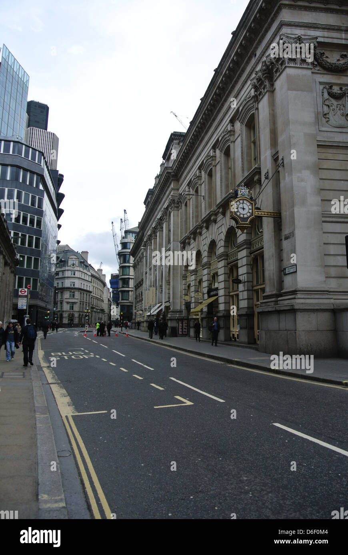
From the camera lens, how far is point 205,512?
3.39 meters

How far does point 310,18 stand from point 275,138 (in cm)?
586

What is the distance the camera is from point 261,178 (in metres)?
20.3

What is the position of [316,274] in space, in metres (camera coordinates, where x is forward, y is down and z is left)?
(16.03, -0.15, -6.16)

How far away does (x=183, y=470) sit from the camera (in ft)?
14.4

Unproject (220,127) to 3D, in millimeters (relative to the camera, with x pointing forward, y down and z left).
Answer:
(28484, -11562, -3556)

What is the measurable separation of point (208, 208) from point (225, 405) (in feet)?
81.7

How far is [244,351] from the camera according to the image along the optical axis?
19.0 m

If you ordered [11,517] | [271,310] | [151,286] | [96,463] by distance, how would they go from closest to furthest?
1. [11,517]
2. [96,463]
3. [271,310]
4. [151,286]

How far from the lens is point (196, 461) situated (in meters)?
4.65

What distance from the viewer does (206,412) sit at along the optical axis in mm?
7043

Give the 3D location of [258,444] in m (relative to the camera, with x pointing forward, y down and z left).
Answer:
(5.25, 2.37, -1.20)

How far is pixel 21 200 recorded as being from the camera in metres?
60.2

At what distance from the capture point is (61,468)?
4434 millimetres

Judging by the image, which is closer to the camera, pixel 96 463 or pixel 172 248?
pixel 96 463

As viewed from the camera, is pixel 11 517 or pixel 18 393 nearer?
pixel 11 517

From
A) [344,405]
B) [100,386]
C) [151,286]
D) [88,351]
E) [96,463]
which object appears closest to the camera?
[96,463]

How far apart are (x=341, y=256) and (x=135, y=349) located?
12534 millimetres

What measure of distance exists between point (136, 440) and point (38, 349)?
19.5m

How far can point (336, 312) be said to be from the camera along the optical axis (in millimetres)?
15430

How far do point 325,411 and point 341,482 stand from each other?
3.30 meters

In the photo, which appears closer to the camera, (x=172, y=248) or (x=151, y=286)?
(x=172, y=248)

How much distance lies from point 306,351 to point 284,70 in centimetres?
1326
